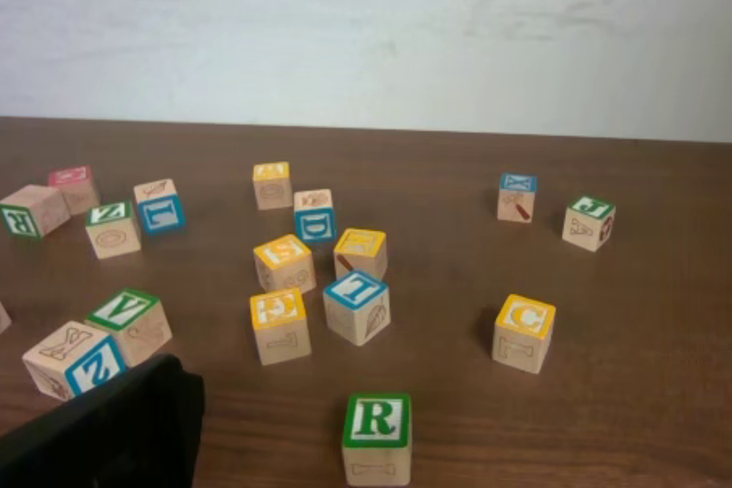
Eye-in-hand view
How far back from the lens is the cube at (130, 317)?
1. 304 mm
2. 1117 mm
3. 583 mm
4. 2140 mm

1. 304 mm

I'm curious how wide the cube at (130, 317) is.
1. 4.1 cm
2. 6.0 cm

1. 4.1 cm

